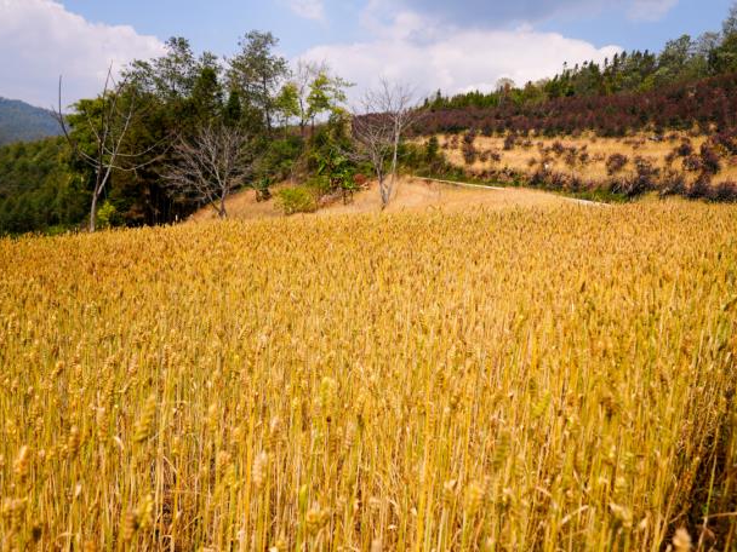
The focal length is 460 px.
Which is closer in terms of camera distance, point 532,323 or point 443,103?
point 532,323

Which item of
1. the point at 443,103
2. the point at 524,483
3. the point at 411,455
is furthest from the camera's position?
the point at 443,103

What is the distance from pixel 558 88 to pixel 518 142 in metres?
20.8

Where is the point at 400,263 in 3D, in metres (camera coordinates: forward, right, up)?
(6.74, 0.46, 0.19)

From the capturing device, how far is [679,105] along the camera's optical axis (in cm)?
3403

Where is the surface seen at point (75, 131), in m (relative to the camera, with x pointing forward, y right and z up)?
(39.85, -26.05, 12.88)

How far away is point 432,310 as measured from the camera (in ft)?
14.0

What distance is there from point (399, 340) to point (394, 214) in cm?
1139

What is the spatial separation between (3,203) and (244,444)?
87729mm

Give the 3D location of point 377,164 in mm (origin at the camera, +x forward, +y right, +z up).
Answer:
(29793, 559, 7266)

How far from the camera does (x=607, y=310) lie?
12.0 feet

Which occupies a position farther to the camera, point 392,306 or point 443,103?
point 443,103

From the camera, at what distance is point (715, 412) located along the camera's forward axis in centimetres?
247

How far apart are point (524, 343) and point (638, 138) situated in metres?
35.0

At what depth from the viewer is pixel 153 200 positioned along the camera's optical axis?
36367mm

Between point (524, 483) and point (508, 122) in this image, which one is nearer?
point (524, 483)

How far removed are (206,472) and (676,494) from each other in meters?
2.09

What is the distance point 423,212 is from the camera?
15361 millimetres

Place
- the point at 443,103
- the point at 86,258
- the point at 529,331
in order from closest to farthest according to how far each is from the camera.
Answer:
the point at 529,331 → the point at 86,258 → the point at 443,103

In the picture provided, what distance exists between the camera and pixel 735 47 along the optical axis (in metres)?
51.4

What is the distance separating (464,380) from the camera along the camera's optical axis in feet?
7.90

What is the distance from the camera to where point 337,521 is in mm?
1630

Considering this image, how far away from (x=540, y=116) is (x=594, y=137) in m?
8.68
